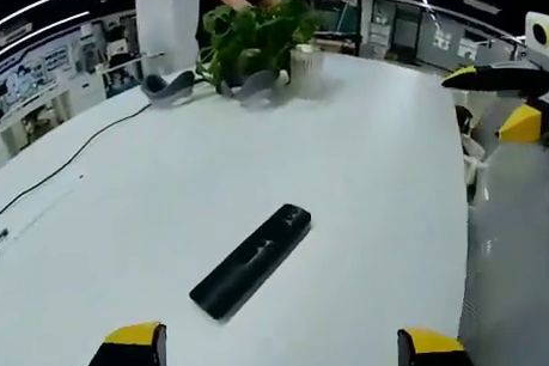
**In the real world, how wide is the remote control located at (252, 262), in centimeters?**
about 4.2 centimeters

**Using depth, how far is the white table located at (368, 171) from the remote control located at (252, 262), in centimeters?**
about 22.8 centimeters

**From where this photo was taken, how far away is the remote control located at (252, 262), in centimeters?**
about 23.0 centimeters

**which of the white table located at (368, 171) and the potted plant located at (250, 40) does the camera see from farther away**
the potted plant

